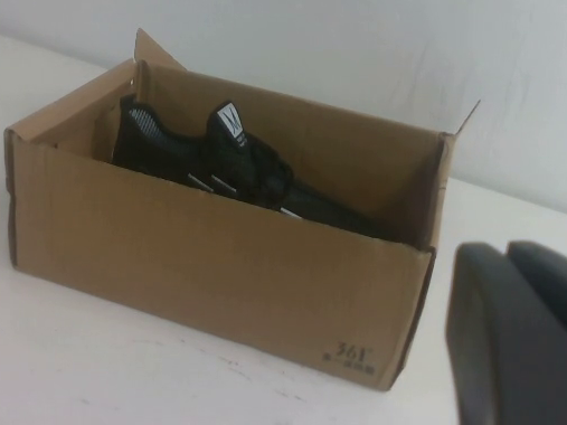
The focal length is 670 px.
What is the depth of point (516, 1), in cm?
72.4
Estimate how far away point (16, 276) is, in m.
0.549
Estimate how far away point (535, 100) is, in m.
0.755
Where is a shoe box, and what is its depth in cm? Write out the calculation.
Pixel: (208, 270)
Endpoints: (4, 144), (435, 256)
Apparent size = √((435 - 4)² + (256 - 144)²) = 445 px
True size ≈ 31.5 cm
Depth = focal length · true size / apparent size = 670 · 31.5 / 445 = 47.4 cm
